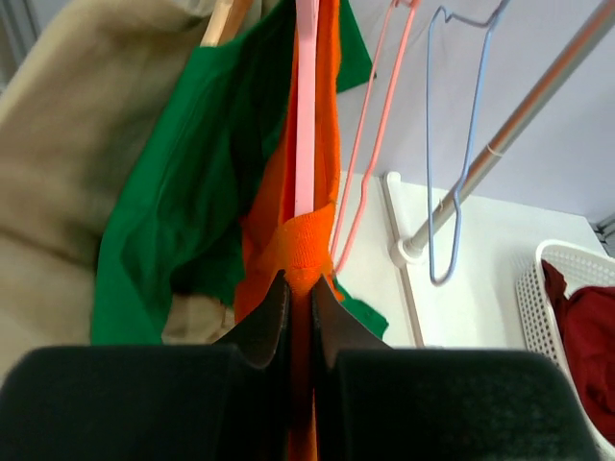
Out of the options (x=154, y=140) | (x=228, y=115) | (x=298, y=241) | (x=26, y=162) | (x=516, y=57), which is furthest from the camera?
(x=516, y=57)

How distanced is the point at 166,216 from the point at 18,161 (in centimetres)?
9.6

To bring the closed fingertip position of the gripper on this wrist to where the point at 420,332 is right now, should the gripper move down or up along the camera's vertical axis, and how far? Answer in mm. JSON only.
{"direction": "down", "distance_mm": 128}

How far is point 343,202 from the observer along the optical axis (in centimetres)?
67.8

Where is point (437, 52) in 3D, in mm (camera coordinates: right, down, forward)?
(192, -272, 556)

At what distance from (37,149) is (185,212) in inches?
4.44

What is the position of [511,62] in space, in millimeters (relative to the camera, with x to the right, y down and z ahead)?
(312, -263, 570)

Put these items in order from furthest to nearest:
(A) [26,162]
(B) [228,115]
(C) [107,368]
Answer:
(B) [228,115] > (A) [26,162] > (C) [107,368]

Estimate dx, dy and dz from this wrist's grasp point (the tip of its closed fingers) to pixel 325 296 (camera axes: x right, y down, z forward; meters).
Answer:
(0.007, 0.000, -0.034)

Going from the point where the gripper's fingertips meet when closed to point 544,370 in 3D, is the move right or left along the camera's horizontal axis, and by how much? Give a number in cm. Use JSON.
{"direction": "right", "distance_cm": 2.3}

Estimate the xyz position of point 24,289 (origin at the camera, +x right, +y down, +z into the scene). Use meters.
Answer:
(-0.184, 0.036, 0.240)

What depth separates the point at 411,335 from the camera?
1.868 ft

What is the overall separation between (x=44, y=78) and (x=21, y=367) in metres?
0.221

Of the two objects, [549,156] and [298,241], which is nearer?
[298,241]

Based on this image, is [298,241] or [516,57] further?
[516,57]

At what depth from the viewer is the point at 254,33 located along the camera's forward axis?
283 mm

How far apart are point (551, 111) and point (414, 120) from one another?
0.779ft

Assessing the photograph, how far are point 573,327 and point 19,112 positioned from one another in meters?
0.647

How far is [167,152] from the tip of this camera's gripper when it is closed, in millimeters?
161

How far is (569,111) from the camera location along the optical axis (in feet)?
2.120

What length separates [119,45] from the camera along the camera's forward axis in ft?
0.783

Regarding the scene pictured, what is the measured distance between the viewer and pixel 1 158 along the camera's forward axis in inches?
7.45

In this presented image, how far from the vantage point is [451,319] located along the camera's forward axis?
1.992 feet

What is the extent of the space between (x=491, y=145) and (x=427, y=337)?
28.2 centimetres

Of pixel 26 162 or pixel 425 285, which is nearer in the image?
pixel 26 162

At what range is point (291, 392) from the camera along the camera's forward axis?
109 mm

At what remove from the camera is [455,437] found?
30 mm
